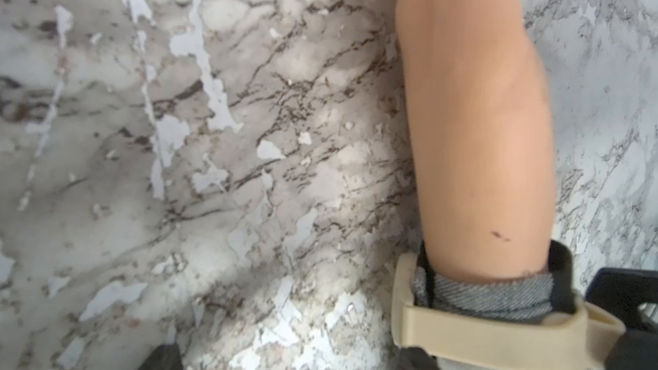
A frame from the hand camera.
Estimate the left/right move needed to align the gripper with the beige strap. [centimetres] Format: JSON Use signs: + is right.
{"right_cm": 8.6}

